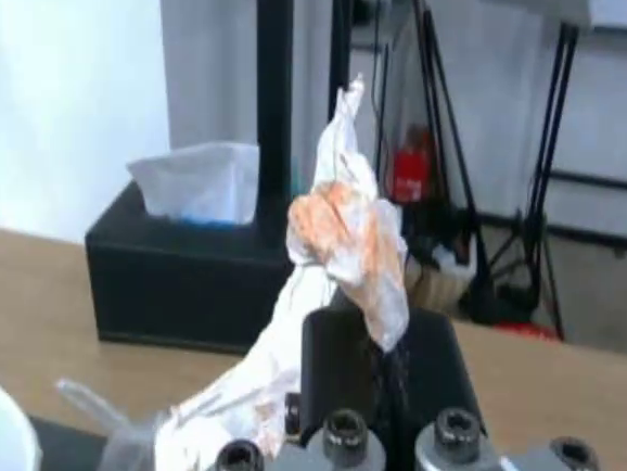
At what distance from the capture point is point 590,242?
281.3cm

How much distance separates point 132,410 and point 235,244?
0.506ft

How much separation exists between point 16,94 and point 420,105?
7.634 ft

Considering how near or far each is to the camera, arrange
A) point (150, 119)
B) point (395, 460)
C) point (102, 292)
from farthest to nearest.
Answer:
1. point (150, 119)
2. point (102, 292)
3. point (395, 460)

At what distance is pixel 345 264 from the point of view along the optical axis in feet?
0.402

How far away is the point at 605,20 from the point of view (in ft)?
7.709

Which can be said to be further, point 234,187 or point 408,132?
point 408,132

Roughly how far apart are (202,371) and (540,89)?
8.277ft

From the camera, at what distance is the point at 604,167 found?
8.788 feet

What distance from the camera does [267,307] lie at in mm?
538

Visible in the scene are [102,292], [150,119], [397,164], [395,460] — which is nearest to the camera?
[395,460]

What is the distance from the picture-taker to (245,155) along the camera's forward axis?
1.773 feet

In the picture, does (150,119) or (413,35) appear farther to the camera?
(413,35)

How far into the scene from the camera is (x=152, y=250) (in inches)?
20.63

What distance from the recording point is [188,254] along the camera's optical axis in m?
0.523

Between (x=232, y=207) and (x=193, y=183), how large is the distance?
0.043 metres

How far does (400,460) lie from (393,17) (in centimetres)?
208.8

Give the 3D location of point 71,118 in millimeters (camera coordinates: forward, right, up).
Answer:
(683, -304, 108)

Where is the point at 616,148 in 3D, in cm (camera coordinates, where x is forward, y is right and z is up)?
(263.8, 149.5, 31.9)

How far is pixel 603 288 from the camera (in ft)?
8.187

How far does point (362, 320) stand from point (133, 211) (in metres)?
0.497

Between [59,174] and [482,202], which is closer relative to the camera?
[59,174]

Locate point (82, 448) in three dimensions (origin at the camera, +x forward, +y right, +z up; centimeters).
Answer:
(45.5, -20.1, -14.0)
